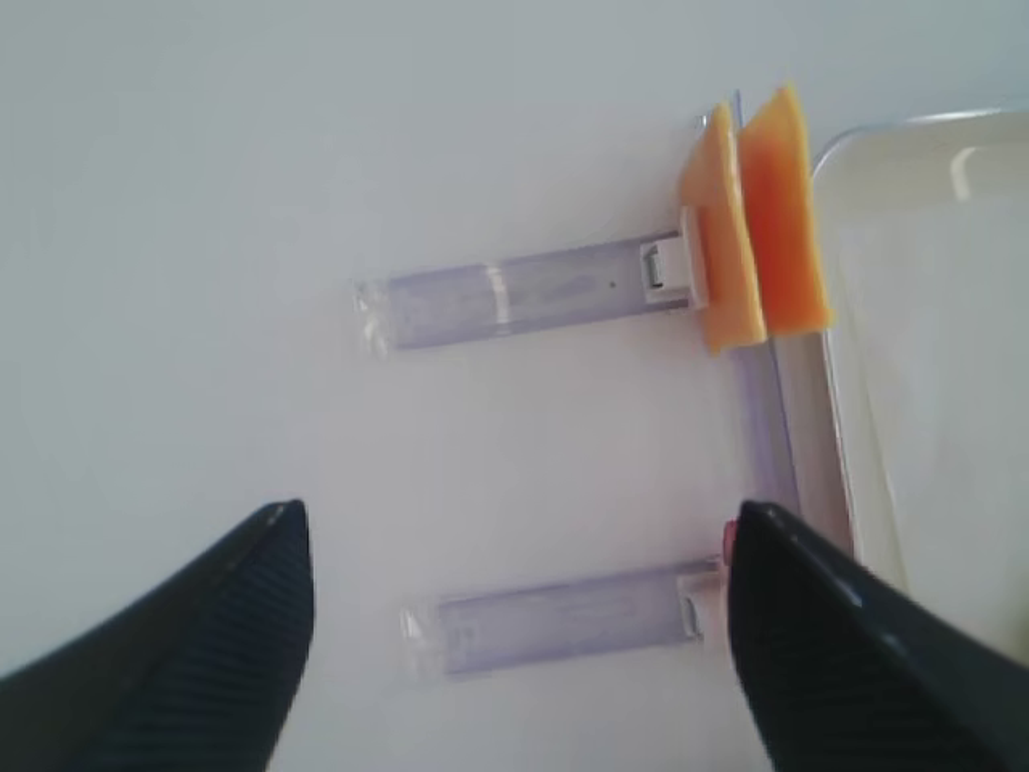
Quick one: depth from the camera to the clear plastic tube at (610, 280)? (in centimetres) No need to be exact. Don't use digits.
Thirty-six centimetres.
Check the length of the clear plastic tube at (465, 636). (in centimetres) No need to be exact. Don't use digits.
Fourteen centimetres.
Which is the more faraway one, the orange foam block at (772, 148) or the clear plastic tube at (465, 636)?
The clear plastic tube.
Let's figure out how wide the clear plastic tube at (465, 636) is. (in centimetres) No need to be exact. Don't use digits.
Three centimetres.
